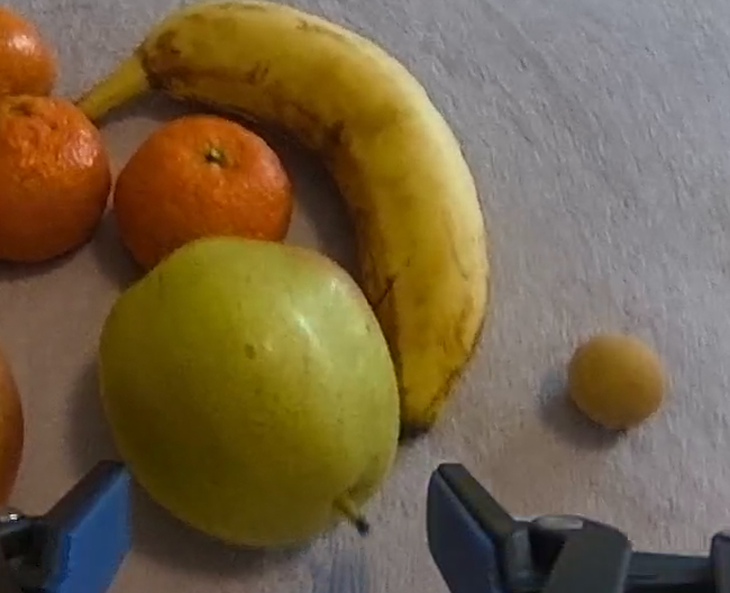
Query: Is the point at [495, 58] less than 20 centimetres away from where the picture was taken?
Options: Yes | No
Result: No
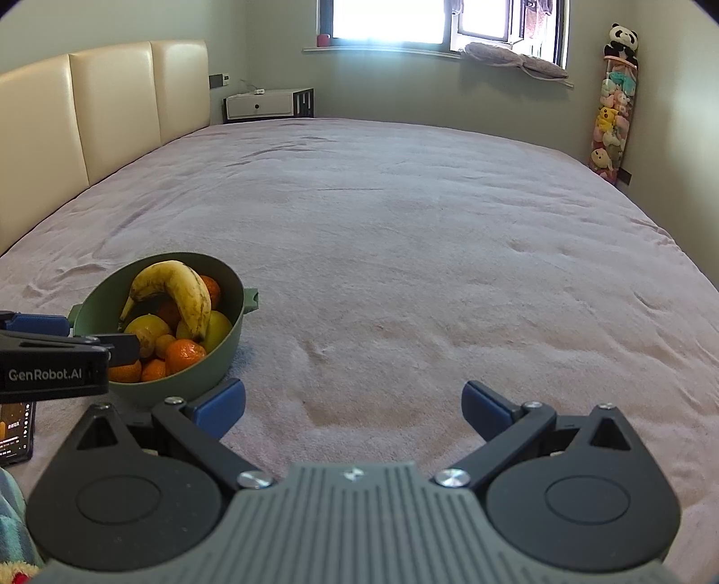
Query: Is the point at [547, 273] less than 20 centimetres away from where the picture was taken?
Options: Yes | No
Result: No
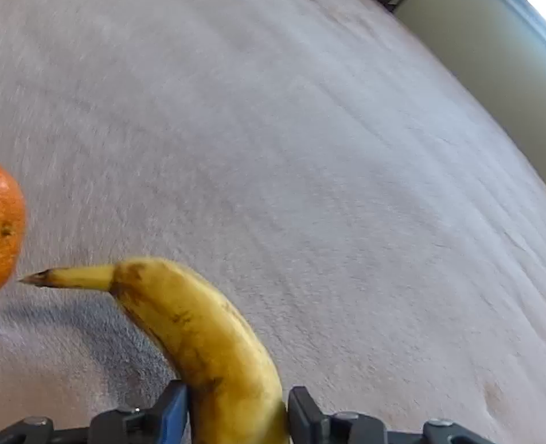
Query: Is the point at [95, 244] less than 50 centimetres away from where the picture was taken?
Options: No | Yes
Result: Yes
